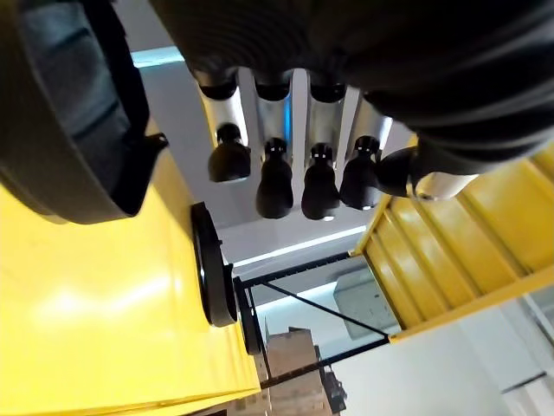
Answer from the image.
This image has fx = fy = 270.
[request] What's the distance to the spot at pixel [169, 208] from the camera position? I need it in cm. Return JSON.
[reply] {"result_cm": 47.0}
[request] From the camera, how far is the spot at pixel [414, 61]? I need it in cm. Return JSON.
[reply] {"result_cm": 4.8}
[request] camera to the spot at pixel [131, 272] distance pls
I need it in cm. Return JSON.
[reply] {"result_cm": 26.0}
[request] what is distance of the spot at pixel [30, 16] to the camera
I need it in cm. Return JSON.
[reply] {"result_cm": 11.2}
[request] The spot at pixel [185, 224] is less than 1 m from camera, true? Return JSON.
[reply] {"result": true}
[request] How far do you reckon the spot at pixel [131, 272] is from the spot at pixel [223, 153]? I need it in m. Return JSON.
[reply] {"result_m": 0.194}
